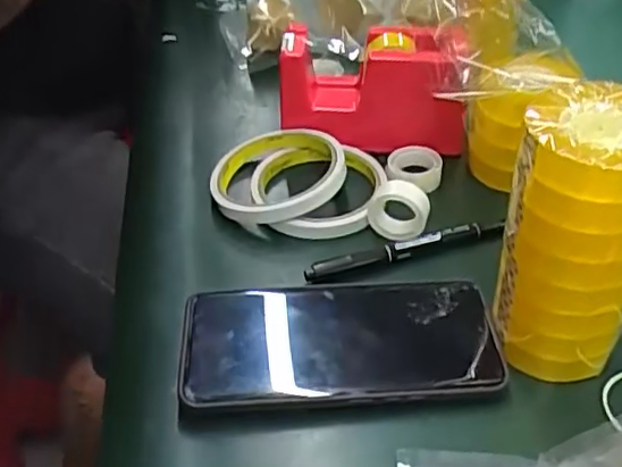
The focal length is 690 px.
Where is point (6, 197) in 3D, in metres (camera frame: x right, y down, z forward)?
(-0.294, -0.035, 0.671)

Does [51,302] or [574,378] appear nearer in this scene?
[574,378]

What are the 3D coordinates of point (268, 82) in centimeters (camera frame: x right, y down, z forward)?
(-3.4, -12.0, 54.6)

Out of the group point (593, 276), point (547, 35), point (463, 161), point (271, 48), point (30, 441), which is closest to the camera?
point (593, 276)

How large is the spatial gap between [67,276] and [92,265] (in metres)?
0.028

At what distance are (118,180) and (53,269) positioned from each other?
0.456ft

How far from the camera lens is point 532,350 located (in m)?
0.337

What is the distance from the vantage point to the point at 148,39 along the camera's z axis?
69.3 centimetres

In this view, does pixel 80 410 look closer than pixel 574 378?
No

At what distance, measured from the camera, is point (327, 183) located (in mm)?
415

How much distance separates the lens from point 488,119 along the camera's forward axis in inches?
16.67

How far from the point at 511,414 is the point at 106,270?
0.455 meters

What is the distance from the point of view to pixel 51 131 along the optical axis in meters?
0.753

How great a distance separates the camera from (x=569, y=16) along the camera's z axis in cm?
67.0

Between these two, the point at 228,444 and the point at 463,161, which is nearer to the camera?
the point at 228,444

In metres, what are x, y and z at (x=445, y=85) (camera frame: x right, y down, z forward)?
(0.080, -0.088, 0.409)

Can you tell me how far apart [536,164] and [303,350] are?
0.487 ft

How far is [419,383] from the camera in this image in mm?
334

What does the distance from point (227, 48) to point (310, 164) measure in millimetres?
156

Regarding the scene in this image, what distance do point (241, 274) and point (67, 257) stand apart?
13.18 inches

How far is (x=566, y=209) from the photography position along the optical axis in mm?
276

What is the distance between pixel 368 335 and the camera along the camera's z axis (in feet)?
1.155

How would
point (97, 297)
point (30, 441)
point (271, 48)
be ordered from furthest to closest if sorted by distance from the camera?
point (30, 441) → point (97, 297) → point (271, 48)
